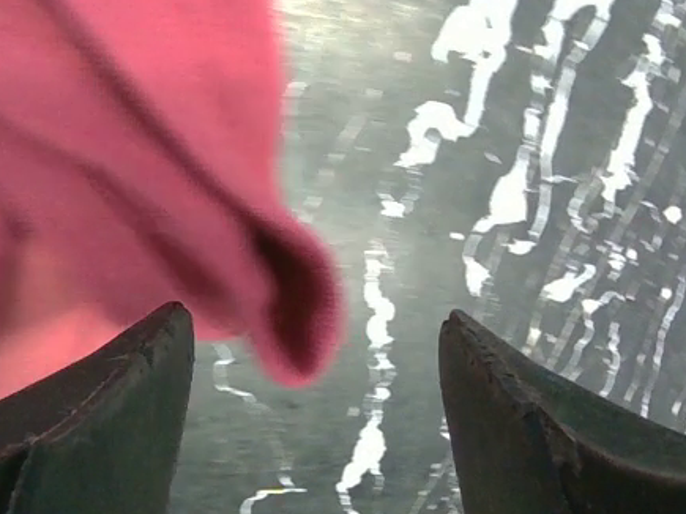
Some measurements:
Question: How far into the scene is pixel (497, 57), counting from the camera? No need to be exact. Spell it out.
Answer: Twenty-two centimetres.

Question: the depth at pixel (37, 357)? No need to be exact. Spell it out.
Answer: Fifteen centimetres.

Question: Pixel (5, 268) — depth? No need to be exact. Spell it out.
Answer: Fourteen centimetres.

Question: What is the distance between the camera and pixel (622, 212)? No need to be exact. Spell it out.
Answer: Twenty-six centimetres.

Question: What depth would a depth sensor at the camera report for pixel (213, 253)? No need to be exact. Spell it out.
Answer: Fifteen centimetres.

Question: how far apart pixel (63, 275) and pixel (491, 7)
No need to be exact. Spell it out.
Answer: Fifteen centimetres.

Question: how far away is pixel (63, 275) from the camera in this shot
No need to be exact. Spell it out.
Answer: Fourteen centimetres.

